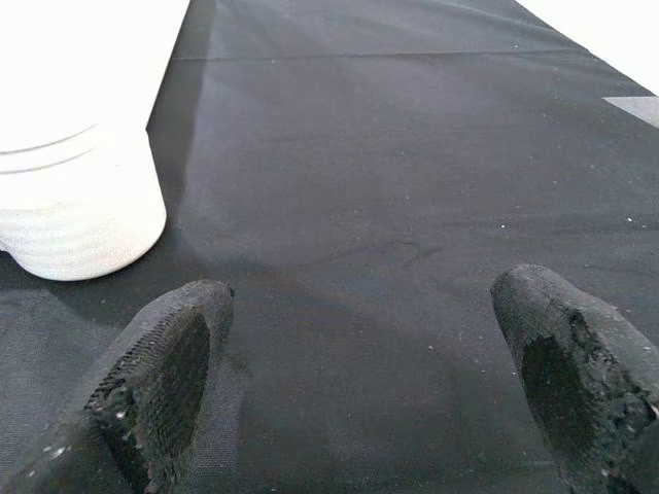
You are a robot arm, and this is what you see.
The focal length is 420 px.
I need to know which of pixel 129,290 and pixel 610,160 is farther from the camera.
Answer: pixel 610,160
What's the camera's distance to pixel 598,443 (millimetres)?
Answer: 65
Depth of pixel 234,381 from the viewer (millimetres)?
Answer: 152
